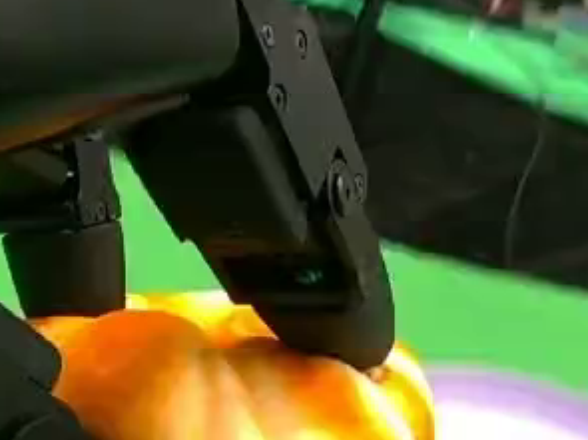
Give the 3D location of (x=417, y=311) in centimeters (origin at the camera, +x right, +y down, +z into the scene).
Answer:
(7.2, 5.4, 46.3)

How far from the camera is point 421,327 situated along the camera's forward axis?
1.454ft

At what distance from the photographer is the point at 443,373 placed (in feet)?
1.137

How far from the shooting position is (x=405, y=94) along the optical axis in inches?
37.32

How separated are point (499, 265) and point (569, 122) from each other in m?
0.194

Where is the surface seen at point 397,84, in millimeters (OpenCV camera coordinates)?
(120, -157, 944)

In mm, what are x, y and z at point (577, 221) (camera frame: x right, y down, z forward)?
(347, 4, 987)

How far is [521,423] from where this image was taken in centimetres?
34.9

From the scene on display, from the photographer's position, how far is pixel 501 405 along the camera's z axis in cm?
35.1

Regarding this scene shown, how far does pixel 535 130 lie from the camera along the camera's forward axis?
95.3 cm

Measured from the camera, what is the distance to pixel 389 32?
936 millimetres

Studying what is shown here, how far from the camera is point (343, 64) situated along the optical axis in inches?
36.92

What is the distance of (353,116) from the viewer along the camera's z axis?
0.960 meters
